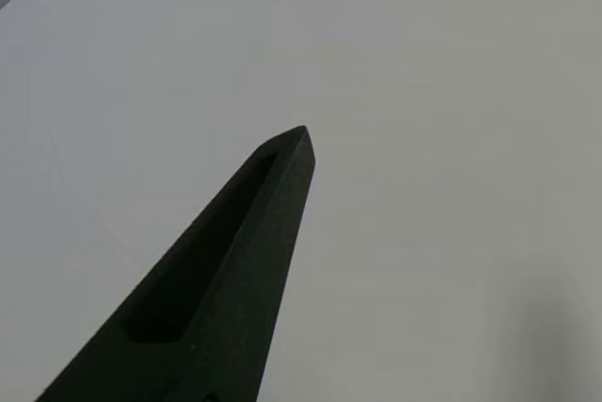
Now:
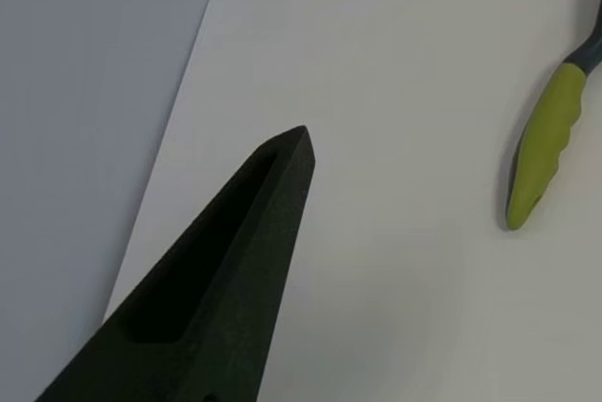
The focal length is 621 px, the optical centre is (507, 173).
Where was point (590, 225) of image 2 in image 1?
out of view
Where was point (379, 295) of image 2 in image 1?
out of view
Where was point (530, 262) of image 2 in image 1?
out of view
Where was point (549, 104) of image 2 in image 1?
out of view
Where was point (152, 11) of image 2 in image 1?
out of view
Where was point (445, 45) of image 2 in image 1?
out of view
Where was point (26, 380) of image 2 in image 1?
out of view
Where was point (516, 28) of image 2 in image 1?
out of view
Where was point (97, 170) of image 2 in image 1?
out of view
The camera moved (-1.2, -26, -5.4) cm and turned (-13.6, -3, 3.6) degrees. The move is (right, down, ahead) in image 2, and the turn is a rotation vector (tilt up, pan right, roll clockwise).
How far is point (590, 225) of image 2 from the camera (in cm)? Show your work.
In image 1: out of view, so can't triangulate
Estimated depth ≈ 39.1 cm
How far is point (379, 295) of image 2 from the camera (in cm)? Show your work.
In image 1: out of view, so can't triangulate
Estimated depth ≈ 37.9 cm
